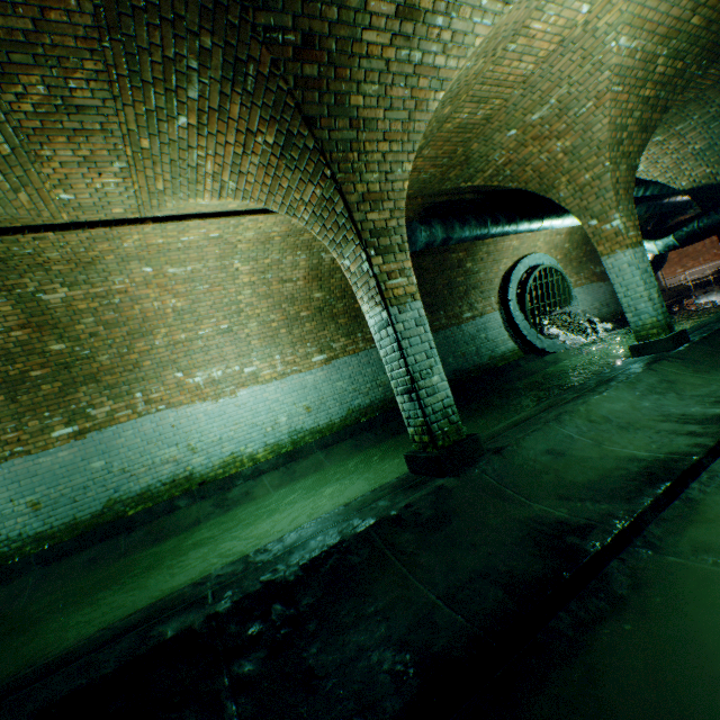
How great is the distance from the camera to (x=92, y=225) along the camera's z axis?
15.9 feet

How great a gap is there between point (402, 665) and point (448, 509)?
137 centimetres

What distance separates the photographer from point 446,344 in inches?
410

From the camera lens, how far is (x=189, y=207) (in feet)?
16.9

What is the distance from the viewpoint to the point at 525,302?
37.6 ft

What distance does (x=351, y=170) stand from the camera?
358 centimetres

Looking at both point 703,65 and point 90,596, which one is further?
point 703,65

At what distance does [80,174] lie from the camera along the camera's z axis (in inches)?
159

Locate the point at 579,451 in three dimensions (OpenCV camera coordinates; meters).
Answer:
(2.23, 0.93, 3.65)

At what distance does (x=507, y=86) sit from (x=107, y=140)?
5.07 m

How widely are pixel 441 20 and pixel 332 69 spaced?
46.8 inches

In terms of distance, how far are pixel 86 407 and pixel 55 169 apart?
14.2ft

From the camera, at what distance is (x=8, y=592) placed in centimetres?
544

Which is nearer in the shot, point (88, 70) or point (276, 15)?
point (276, 15)

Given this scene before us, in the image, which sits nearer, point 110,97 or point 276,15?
point 276,15

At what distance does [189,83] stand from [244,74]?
576 mm

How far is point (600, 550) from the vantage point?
7.64ft

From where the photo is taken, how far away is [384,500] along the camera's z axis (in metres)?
3.51

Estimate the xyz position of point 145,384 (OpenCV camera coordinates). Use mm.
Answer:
(-4174, 471, 7012)

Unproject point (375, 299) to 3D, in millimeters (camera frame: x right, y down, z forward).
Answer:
(164, -648, 3877)

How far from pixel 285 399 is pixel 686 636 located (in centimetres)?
723

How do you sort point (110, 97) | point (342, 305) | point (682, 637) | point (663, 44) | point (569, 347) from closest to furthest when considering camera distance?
point (682, 637) → point (110, 97) → point (663, 44) → point (342, 305) → point (569, 347)

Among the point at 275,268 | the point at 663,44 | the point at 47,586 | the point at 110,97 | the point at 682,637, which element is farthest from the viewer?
the point at 275,268
